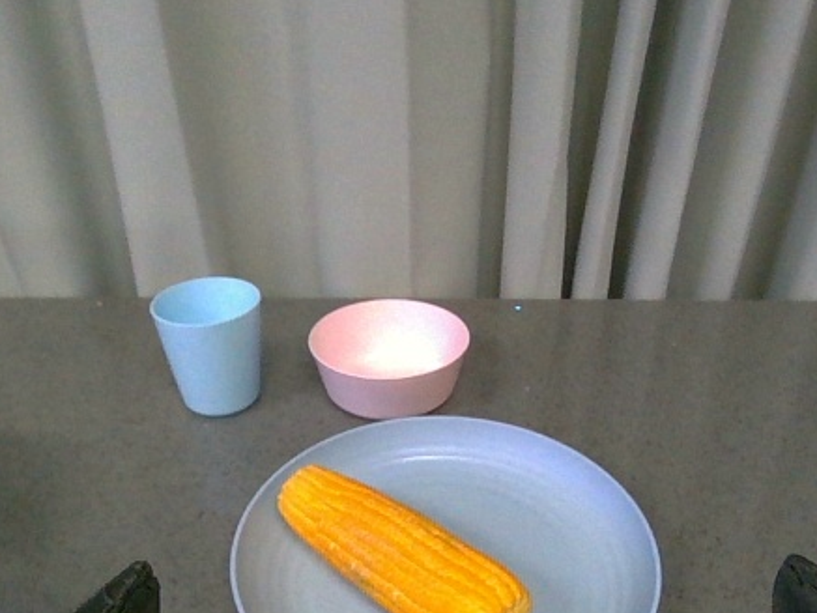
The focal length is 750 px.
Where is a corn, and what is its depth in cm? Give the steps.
Position in the image: (453, 595)
Opposite edges: (376, 598), (431, 521)
Span in the image = √((431 − 376)² + (598 − 521)²) = 95 px
Physical span ≈ 4.8 cm
Distance = focal length × physical span / span in the image = 750 × 4.8 / 95 = 37.9 cm
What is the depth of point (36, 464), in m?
0.513
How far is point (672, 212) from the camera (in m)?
0.656
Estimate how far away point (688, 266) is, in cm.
71.5
